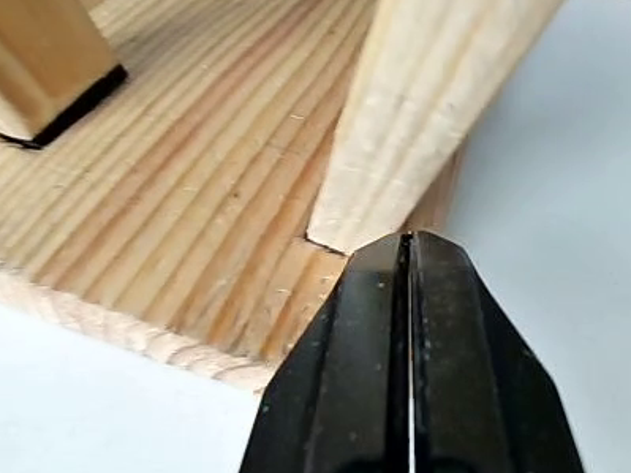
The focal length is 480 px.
Would you say the surface at <40, 56> lies more than 5.6 cm from where the camera is? Yes or no?
yes
Does the surface at <255, 325> or the surface at <0, 339> sit farther from the camera?
the surface at <0, 339>
Estimate the true distance between the surface at <120, 214> and the surface at <0, 339>.
4.3 cm
distance the surface at <589, 307> and the surface at <595, 264>
1.7 cm
